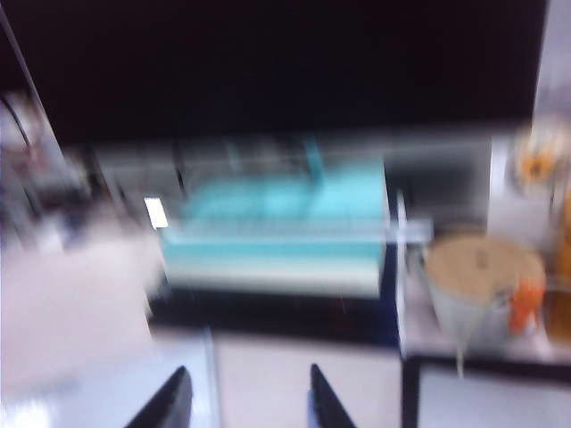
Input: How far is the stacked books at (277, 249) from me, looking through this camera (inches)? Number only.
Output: 17.4
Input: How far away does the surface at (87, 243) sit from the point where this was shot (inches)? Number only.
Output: 28.3
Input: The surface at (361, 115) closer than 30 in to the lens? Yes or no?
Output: yes
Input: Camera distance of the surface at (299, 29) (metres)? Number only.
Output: 0.379
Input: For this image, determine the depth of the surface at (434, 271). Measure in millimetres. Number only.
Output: 394
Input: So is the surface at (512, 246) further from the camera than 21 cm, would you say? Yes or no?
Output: yes
